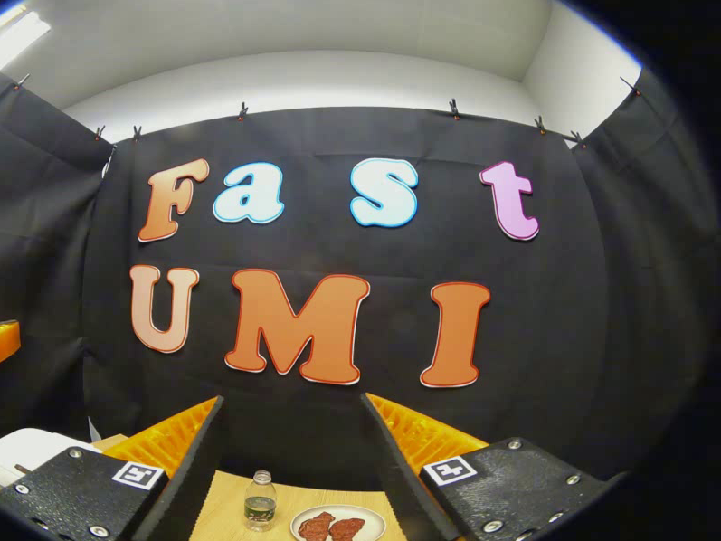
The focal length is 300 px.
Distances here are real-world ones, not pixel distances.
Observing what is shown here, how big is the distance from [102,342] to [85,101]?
7.901 feet

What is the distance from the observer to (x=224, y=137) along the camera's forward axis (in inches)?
34.50

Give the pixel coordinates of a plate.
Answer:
(339,527)

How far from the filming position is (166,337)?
0.72 metres

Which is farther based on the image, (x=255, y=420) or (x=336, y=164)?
(x=336, y=164)

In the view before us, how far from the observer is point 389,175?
0.80 meters

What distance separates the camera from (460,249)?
2.445ft

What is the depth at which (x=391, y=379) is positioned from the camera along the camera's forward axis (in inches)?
26.63

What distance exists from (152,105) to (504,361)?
2.33 metres

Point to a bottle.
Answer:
[260,501]

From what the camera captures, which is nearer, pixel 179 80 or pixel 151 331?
pixel 151 331

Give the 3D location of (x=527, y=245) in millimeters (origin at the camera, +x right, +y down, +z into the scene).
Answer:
(497, -79, 744)

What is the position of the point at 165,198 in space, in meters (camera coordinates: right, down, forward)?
(-0.679, -0.301, 0.831)

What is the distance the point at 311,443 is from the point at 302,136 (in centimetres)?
105.5

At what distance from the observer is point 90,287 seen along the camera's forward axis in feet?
2.53

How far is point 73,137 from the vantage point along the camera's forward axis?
632mm

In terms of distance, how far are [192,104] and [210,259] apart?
4.259 ft

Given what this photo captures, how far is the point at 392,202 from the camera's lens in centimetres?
77.8
